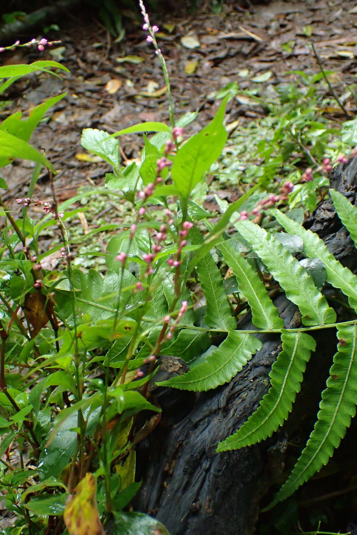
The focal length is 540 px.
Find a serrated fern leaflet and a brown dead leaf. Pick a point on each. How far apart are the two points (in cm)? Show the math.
Serrated fern leaflet: pixel (276, 393), depth ≈ 28.7 cm
Brown dead leaf: pixel (35, 311), depth ≈ 31.7 cm
Offset across the image ≈ 14.1 cm
Depth offset = 31.7 - 28.7 = 3.0 cm
Distance = √(offset across the image² + depth offset²) = √(14.1² + 3.0²) = 14.4 cm
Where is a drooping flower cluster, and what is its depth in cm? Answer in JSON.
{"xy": [40, 203], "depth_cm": 29.0}
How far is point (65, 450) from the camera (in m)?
0.288
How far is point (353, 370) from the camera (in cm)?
29.1
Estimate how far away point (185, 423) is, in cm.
30.3
